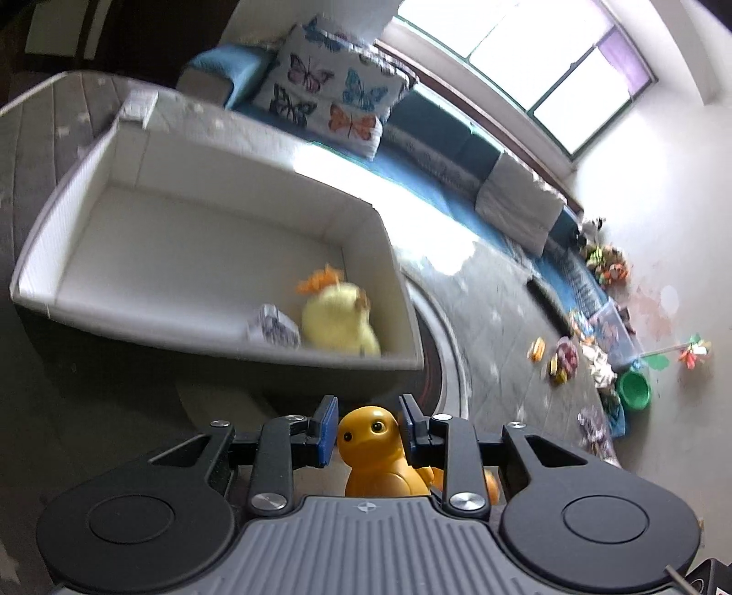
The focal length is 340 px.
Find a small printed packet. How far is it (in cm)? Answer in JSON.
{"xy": [274, 327], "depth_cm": 23.2}
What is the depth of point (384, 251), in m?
0.31
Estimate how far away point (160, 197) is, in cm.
26.1
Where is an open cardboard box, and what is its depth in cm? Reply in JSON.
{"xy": [137, 228], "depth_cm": 23.2}
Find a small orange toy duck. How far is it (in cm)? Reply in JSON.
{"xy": [375, 450], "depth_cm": 14.2}
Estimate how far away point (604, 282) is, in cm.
192.3
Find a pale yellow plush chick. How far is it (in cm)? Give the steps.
Pixel: (338, 320)
Opposite edges: (301, 322), (370, 306)
Size in pixels = sqrt((370 - 301)^2 + (322 - 306)^2) = 71 px
Real size ≈ 5.4 cm
Distance = focal length * real size / size in pixels = 340 * 5.4 / 71 = 25.9 cm
